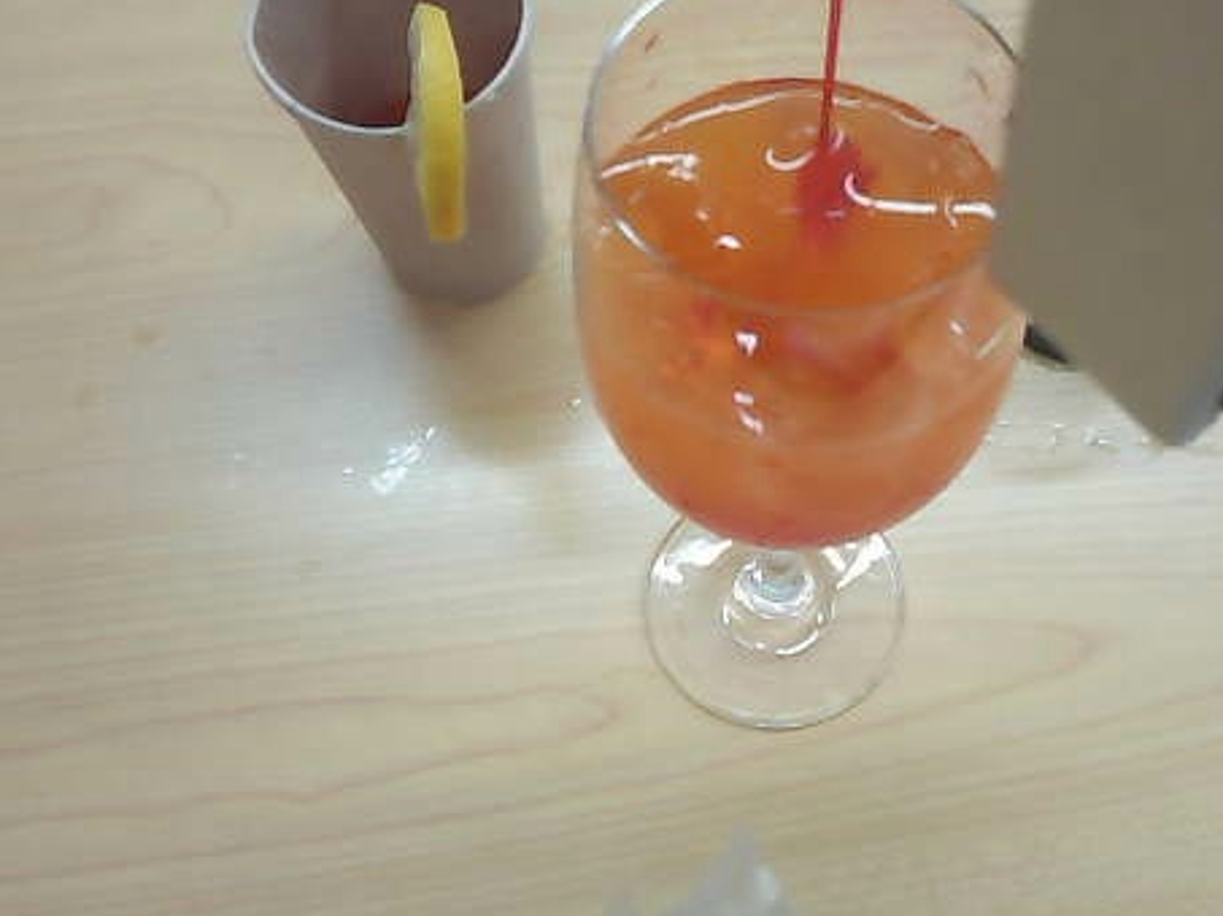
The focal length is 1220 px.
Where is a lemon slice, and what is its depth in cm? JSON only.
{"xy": [436, 71], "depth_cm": 27.5}
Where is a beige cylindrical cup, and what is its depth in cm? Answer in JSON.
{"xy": [328, 31], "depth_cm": 34.3}
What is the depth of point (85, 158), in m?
0.41
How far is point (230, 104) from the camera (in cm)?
42.0
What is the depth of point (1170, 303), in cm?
7.8
